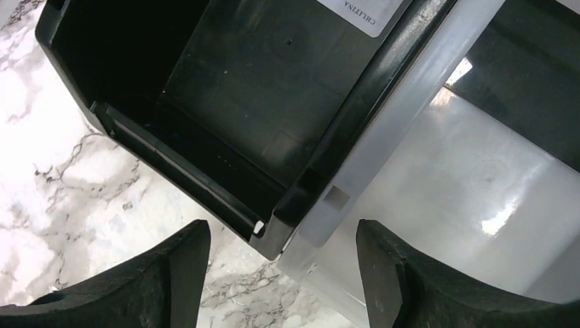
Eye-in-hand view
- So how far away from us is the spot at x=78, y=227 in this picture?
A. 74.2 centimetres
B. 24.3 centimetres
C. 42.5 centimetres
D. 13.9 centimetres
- B
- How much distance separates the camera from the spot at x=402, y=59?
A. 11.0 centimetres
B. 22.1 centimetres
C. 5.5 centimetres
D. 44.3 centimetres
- A
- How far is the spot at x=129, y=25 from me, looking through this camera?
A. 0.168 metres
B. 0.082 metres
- A
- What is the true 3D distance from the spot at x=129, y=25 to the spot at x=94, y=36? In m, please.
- 0.018 metres
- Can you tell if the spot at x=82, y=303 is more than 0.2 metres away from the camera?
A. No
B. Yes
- A
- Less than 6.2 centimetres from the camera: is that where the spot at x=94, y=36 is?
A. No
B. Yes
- A
